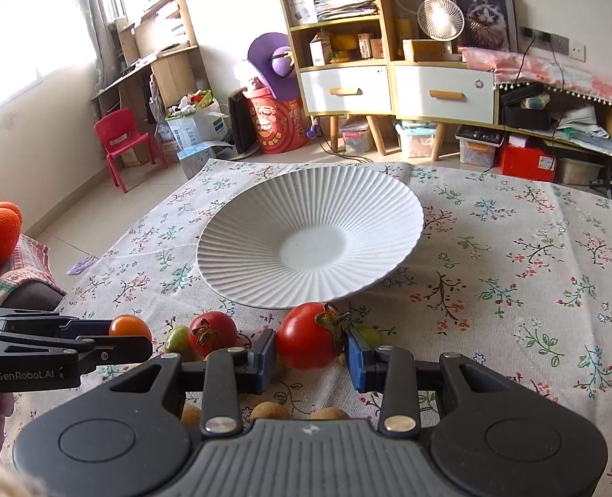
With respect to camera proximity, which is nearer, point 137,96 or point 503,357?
point 503,357

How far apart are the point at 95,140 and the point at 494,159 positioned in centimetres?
204.1

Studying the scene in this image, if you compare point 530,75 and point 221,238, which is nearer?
point 221,238

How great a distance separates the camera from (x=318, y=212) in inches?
10.05

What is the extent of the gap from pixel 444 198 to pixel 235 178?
0.249m

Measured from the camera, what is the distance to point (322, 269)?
20.8 cm

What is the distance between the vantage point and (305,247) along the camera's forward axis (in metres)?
0.233

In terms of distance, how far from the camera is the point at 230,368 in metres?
0.078

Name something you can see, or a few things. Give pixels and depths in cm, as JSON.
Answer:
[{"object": "red tomato", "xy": [307, 336], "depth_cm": 10.9}, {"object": "white plate", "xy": [246, 249], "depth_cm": 22.6}]

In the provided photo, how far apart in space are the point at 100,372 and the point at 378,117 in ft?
3.094

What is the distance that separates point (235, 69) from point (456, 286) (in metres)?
1.323

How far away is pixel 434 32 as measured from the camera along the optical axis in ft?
2.165

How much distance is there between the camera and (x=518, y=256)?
0.595 feet

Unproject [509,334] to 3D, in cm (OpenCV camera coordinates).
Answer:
(11.7, 4.8, 14.0)

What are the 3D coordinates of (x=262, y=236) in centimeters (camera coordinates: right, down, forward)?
(-3.5, -1.0, 24.1)

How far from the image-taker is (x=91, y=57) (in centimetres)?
122.6

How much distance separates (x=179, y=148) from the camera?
1276 millimetres

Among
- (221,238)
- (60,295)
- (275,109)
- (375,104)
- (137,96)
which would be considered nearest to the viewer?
(221,238)
